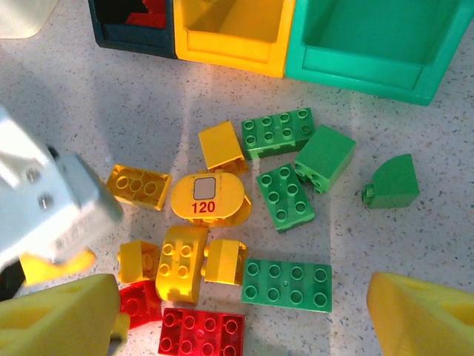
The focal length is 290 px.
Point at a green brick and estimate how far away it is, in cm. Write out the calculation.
Location: (286, 285)
Edge pixels: (242, 281), (331, 289)
Size in pixels = sqrt((331 - 242)**2 + (289 - 281)**2) = 89 px
Real size ~ 6.2 cm
Distance from the camera = focal length * real size / size in pixels = 290 * 6.2 / 89 = 20.2 cm
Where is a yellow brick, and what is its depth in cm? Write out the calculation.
Location: (181, 259)
Edge pixels: (175, 301), (186, 226)
Size in pixels = sqrt((186 - 175)**2 + (301 - 226)**2) = 76 px
Real size ~ 6.0 cm
Distance from the camera = focal length * real size / size in pixels = 290 * 6.0 / 76 = 22.9 cm
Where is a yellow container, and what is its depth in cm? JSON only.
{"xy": [234, 36], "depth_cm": 27.3}
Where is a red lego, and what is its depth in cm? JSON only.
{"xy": [191, 333], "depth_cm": 21.1}
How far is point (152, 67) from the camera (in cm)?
35.4
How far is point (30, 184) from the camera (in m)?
0.132
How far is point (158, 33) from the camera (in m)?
0.306
